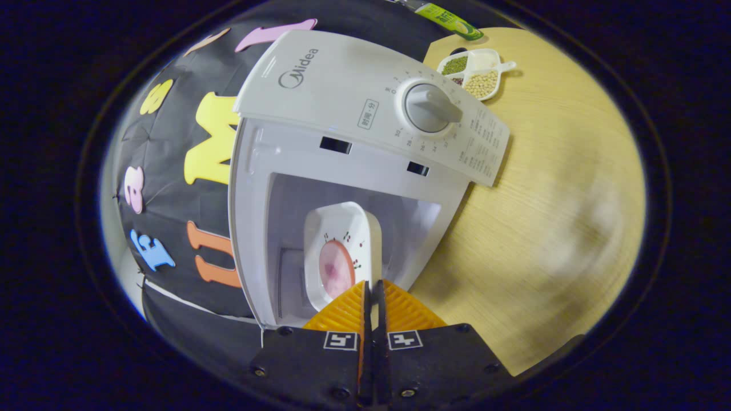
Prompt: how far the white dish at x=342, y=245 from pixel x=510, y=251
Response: Approx. 0.182 m

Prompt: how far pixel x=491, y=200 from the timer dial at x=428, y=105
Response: Approx. 0.145 m

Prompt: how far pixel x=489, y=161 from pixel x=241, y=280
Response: Approx. 0.303 m

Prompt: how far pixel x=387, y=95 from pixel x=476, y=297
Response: Approx. 0.241 m

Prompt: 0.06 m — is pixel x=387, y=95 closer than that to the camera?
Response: No

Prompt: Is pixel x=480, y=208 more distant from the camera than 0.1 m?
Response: Yes

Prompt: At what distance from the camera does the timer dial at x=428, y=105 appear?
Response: Approx. 0.093 m

